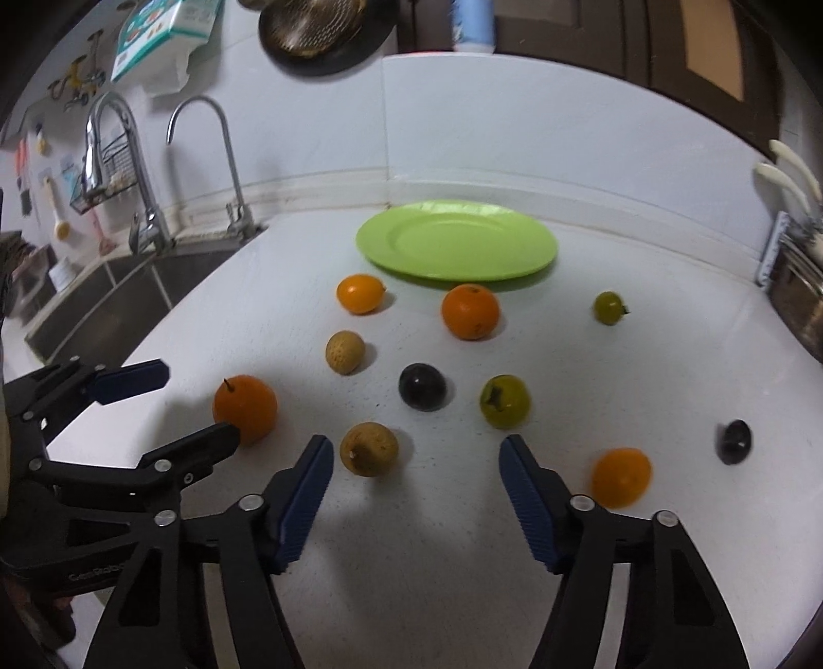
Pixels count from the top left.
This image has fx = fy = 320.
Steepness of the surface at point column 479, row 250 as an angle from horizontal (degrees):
1°
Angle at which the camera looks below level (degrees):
41°
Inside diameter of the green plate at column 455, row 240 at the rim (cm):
19 cm
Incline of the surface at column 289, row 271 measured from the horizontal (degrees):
0°
